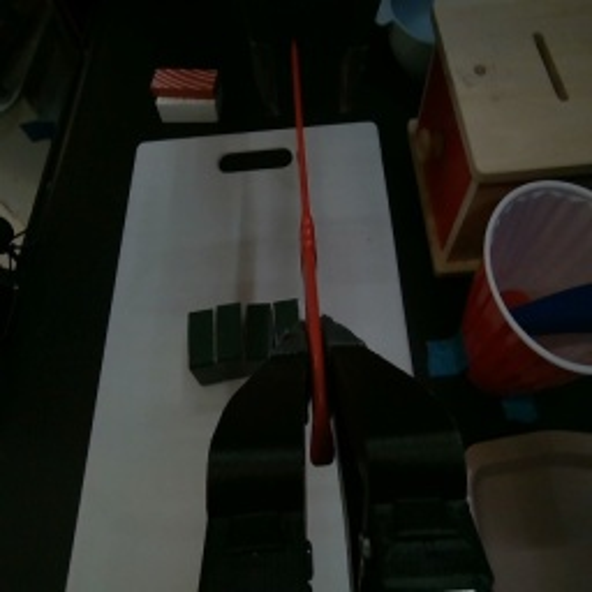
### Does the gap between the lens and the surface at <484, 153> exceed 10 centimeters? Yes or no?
yes

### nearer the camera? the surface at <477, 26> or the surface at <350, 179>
the surface at <477, 26>

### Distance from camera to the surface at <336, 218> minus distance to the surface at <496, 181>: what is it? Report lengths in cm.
11.8 centimeters

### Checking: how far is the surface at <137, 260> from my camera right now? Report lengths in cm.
36.1 centimeters

